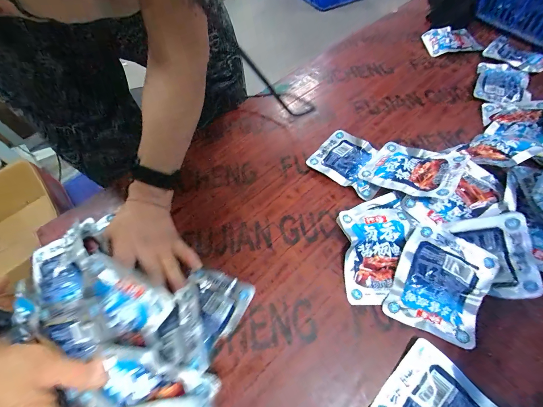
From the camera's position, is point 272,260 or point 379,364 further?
point 272,260

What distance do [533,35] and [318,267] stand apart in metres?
0.763

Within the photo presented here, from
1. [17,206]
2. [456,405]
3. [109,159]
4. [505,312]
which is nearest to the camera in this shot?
[456,405]

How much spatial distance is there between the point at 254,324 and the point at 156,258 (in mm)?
150

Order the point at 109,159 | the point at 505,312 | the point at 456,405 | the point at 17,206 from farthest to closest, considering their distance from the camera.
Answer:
the point at 17,206, the point at 109,159, the point at 505,312, the point at 456,405

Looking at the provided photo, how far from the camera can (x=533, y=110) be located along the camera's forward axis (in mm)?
486

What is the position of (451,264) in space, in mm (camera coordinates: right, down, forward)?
(222, 75, 308)

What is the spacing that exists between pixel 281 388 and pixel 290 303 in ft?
0.290

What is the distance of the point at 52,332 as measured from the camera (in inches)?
10.14

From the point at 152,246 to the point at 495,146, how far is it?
549mm

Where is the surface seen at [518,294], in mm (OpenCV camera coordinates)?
(289, 106, 294)

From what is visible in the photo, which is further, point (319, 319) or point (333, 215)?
point (333, 215)

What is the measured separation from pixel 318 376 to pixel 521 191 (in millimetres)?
371

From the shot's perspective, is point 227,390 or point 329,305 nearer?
point 227,390

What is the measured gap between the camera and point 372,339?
290 millimetres

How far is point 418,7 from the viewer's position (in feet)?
2.453

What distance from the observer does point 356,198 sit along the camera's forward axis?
1.291ft

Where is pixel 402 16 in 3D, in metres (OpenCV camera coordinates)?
(0.405, -0.581, 0.778)

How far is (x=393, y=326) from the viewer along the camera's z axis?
294 millimetres

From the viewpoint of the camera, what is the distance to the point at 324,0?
69.25 inches

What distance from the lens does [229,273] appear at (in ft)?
1.121

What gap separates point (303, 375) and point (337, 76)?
1.958 ft

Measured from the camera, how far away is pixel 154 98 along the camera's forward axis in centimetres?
32.1
